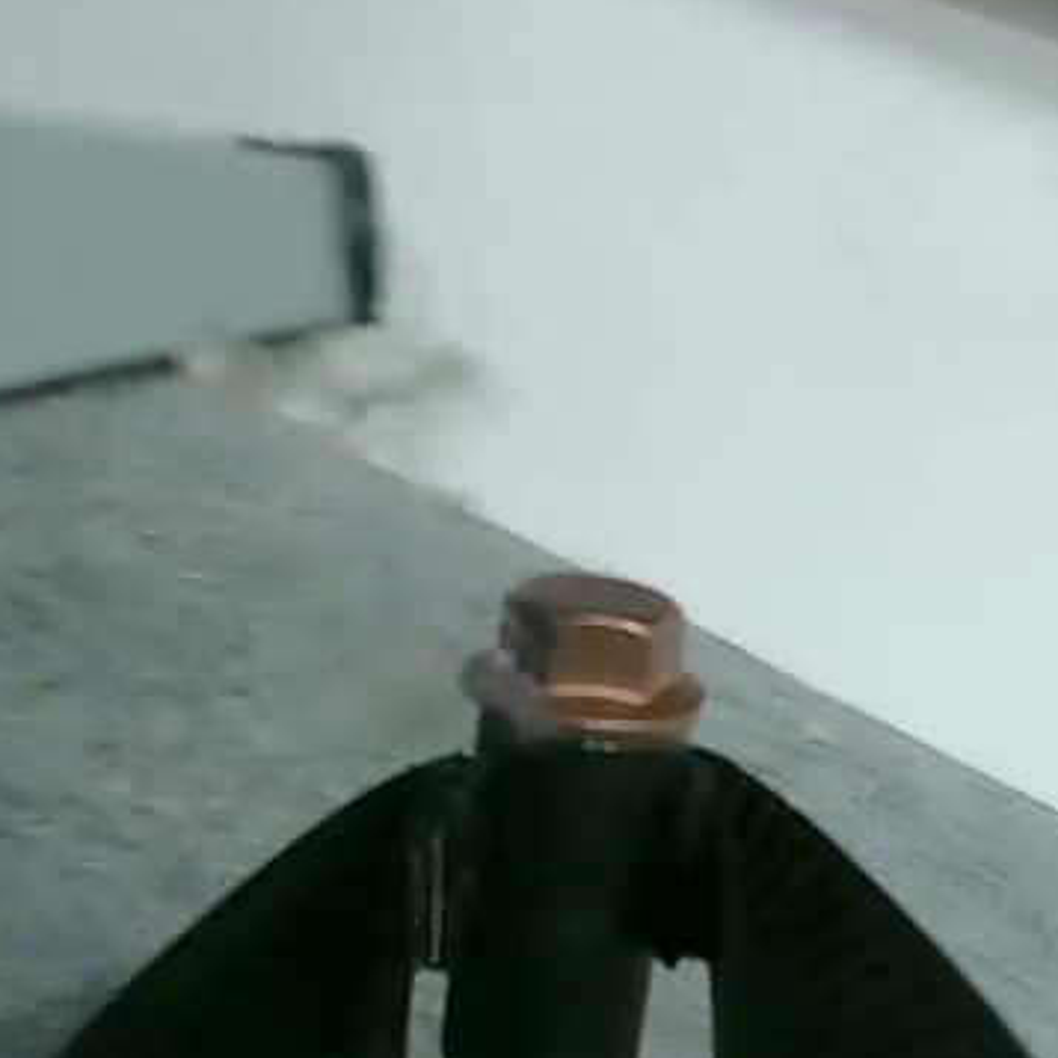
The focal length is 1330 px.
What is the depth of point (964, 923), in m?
0.361
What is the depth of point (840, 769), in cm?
41.3
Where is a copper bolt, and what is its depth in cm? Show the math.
Position in the image: (588, 662)
Endpoints: (578, 732), (593, 575)
Size in the image = sqrt((593 - 578)^2 + (732 - 575)^2) = 158 px
Actual size: about 1.4 cm
Distance = focal length * actual size / size in the image = 1330 * 1.4 / 158 = 11.8 cm
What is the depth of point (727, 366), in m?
0.444
